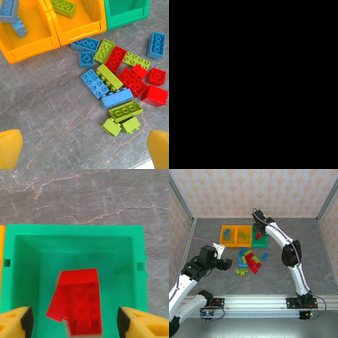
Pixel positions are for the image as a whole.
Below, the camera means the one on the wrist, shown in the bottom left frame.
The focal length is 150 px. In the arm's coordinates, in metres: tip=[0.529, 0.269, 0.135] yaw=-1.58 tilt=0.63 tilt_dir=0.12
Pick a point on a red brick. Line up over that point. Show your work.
Red brick: at (79, 301)
Going straight down, the gripper lands at: (81, 301)
Error right in the picture ≈ -0.003 m
Error up in the picture ≈ 0.000 m
Picture right, in the arm's axes = (cos(yaw), sin(yaw)) = (cos(-1.58), sin(-1.58)) = (-0.009, -1.000)
Picture up, in the arm's axes = (-sin(yaw), cos(yaw)) = (1.000, -0.009)
Move = error right · picture right + error up · picture up = -0.003 · (-0.009, -1.000) + 0.000 · (1.000, -0.009) = (0.000, 0.003) m
New position = tip + move = (0.529, 0.269) + (0.000, 0.003) = (0.529, 0.272) m
Distance to move = √(0.000² + 0.003²) = 0.003 m
Lined up to begin with (within 0.02 m)? 0.003 < 0.02, so yes
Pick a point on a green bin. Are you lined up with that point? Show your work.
Green bin: at (10, 281)
Going straight down, the gripper lands at: (81, 301)
Error right in the picture ≈ -0.057 m
Error up in the picture ≈ 0.020 m
Picture right, in the arm's axes = (cos(yaw), sin(yaw)) = (cos(-1.58), sin(-1.58)) = (-0.009, -1.000)
Picture up, in the arm's axes = (-sin(yaw), cos(yaw)) = (1.000, -0.009)
Move = error right · picture right + error up · picture up = -0.057 · (-0.009, -1.000) + 0.020 · (1.000, -0.009) = (0.021, 0.057) m
New position = tip + move = (0.529, 0.269) + (0.021, 0.057) = (0.550, 0.326) m
Distance to move = √(0.021² + 0.057²) = 0.061 m
Lined up (within 0.02 m)? 0.061 ≥ 0.02, so no
